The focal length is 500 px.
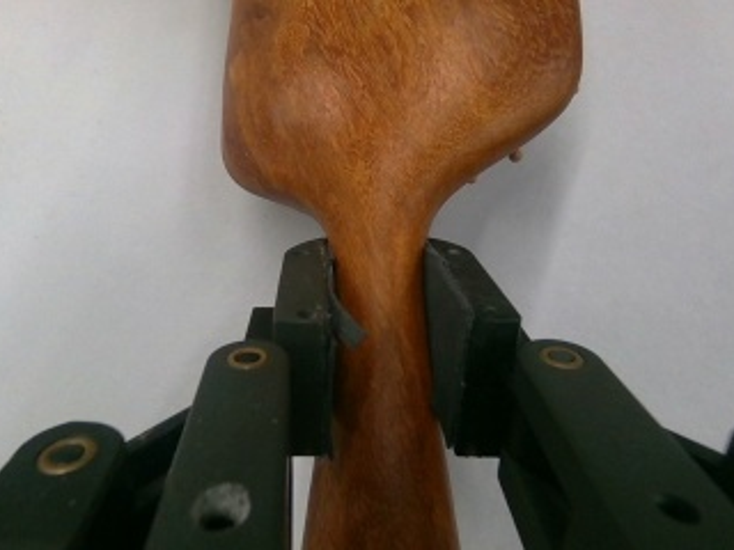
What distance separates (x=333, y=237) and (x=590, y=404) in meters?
0.051

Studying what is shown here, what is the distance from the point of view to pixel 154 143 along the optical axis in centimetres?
15.7

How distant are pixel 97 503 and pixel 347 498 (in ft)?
0.142

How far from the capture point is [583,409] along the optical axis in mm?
64

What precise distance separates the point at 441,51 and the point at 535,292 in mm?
69

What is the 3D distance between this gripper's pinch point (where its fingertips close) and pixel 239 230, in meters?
0.053

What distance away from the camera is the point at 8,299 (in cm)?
14.4

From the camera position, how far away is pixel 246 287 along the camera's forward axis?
140 millimetres

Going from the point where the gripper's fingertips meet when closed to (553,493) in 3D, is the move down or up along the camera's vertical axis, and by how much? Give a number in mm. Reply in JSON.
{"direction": "down", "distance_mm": 27}

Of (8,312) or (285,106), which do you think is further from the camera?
(8,312)

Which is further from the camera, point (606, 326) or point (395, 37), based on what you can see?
point (606, 326)

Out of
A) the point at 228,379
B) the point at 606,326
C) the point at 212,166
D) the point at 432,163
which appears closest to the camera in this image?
the point at 228,379

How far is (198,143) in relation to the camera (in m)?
0.156

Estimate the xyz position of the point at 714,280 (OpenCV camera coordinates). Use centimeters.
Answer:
(8.7, 0.1, 13.3)

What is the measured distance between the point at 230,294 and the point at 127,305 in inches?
1.25

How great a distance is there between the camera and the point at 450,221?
14.2 centimetres

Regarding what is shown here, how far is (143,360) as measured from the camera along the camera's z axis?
0.445ft

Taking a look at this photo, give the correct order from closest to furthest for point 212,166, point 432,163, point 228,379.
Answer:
point 228,379
point 432,163
point 212,166

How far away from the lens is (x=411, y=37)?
9.3 cm

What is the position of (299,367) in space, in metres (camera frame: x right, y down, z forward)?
(-0.010, 0.014, 0.075)

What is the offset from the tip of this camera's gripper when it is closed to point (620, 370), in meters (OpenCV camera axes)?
(0.062, 0.022, 0.016)

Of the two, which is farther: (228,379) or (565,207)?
(565,207)

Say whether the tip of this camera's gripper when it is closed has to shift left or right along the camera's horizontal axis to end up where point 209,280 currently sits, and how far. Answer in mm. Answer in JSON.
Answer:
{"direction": "left", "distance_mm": 46}

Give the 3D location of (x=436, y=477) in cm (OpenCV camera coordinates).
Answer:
(1.2, 3.5, 8.6)

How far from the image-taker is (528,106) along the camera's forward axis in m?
0.097

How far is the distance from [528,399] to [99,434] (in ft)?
0.183

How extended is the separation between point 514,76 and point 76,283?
132mm
